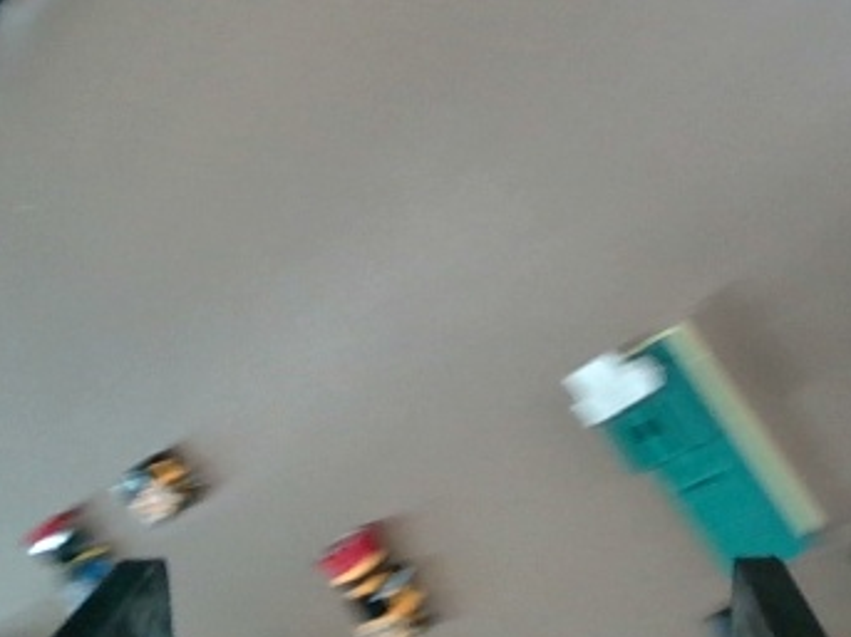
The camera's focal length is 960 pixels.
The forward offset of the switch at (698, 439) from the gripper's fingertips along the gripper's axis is 26.5 cm.
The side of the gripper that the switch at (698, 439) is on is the right.
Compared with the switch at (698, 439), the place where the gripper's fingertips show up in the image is lower.
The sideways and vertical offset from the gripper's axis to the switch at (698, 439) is 9.6 cm to the right and 6.2 cm down.
